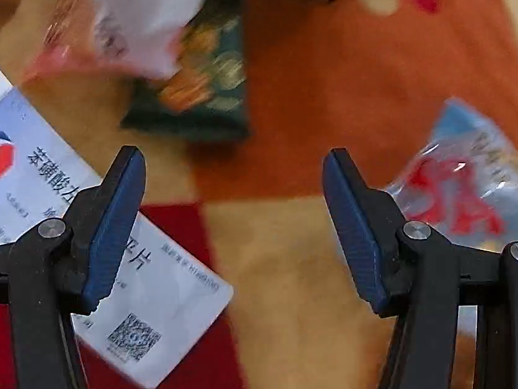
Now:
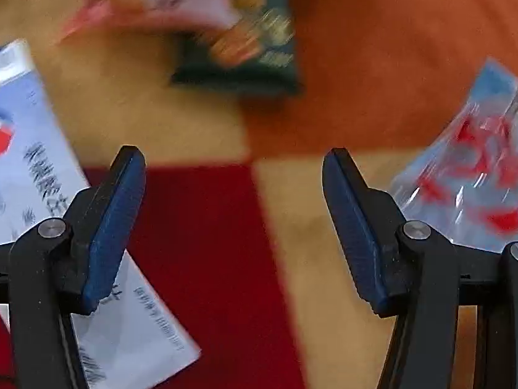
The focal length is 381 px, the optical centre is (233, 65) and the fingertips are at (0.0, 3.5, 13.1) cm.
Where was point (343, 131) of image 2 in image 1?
[297, 172]
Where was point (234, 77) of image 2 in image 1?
[182, 121]
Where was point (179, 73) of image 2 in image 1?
[130, 117]
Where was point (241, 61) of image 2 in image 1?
[188, 106]
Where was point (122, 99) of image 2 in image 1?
[79, 140]
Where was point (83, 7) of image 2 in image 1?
[42, 52]
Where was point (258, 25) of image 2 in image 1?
[208, 69]
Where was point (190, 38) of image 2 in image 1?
[140, 83]
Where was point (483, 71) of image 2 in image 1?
[445, 110]
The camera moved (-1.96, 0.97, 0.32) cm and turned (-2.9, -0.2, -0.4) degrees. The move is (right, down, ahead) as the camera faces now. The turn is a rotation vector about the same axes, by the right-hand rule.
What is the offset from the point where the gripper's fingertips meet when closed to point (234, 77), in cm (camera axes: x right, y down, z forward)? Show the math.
In image 1: (182, 121)
Lens distortion: small
Without the rotation = (182, 121) rotated by (2.9, 0.2, 0.4) degrees = (183, 101)
Disparity in x = 183 - 234 = -51 px
Pixels from centre = 183 - 233 = -50 px
Depth = (focal length · move right - pixels from centre · move ahead) / disparity = (381 · (-1.96) - (-50) · 0.32) / (-51) = (-746.76 - (-16)) / (-51) = -730.76 / (-51) = 14.3 cm
Right of the camera = (x - centre x) · depth / focal length = (234 - 233) · 14.3 / 381 = 0.0 cm
Down from the camera = (y - centre y) · depth / focal length = (77 - 65) · 14.3 / 381 = 0.5 cm
From the fingertips = (right, down, depth) - fingertips = (0.0, 0.5, 14.3) - (0.0, 3.5, 13.1) = (0.0, -3.0, 1.2) cm
Between the fingers? no
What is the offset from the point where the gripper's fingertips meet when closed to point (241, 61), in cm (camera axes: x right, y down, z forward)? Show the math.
In image 1: (188, 106)
Lens distortion: small
Without the rotation = (188, 106) rotated by (2.9, 0.2, 0.4) degrees = (189, 86)
Disparity in x = 189 - 241 = -52 px
Pixels from centre = 189 - 233 = -44 px
Depth = (focal length · move right - pixels from centre · move ahead) / disparity = (381 · (-1.96) - (-44) · 0.32) / (-52) = (-746.76 - (-14.08)) / (-52) = -732.68 / (-52) = 14.1 cm
Right of the camera = (x - centre x) · depth / focal length = (241 - 233) · 14.1 / 381 = 0.3 cm
Down from the camera = (y - centre y) · depth / focal length = (61 - 65) · 14.1 / 381 = -0.1 cm
From the fingertips = (right, down, depth) - fingertips = (0.3, -0.1, 14.1) - (0.0, 3.5, 13.1) = (0.3, -3.6, 1.0) cm
Between the fingers? no
